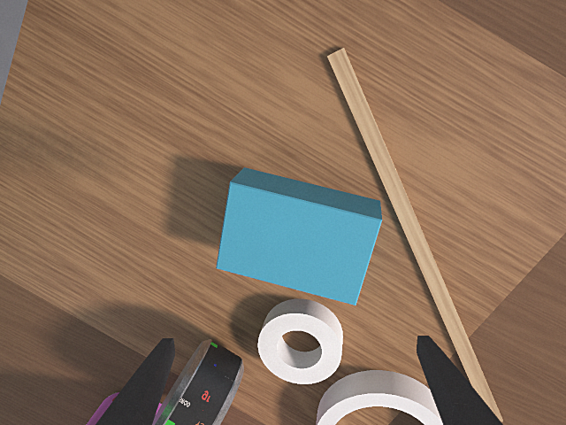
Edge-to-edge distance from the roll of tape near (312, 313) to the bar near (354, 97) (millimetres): 68 mm
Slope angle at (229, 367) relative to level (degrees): 87°
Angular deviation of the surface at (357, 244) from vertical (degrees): 90°
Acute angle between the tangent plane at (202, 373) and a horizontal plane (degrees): 72°
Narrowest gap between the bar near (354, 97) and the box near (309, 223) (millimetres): 6 mm
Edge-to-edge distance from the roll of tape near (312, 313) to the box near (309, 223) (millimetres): 26 mm
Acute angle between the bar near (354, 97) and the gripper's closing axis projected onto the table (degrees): 65°
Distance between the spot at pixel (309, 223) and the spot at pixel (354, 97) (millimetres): 78 mm
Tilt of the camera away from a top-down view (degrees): 22°
